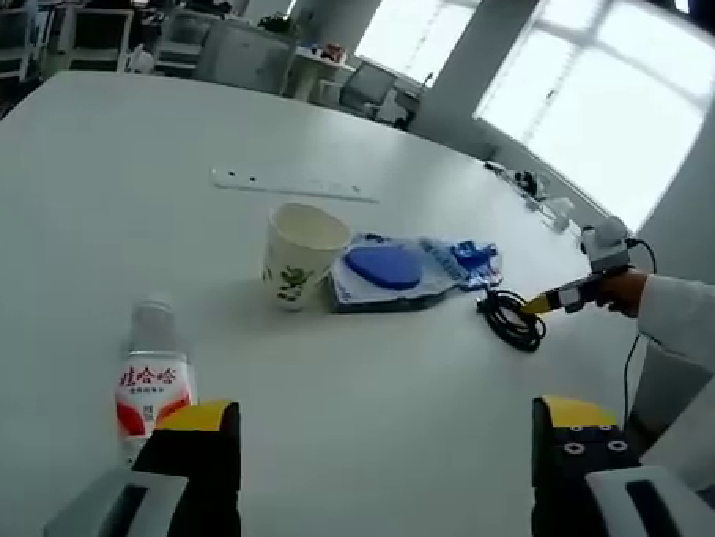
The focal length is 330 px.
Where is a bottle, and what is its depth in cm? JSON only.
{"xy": [158, 378], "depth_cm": 13.9}
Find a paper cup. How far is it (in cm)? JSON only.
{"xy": [290, 270], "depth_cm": 26.9}
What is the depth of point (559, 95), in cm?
217.0
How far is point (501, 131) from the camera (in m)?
2.558
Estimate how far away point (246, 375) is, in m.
0.227
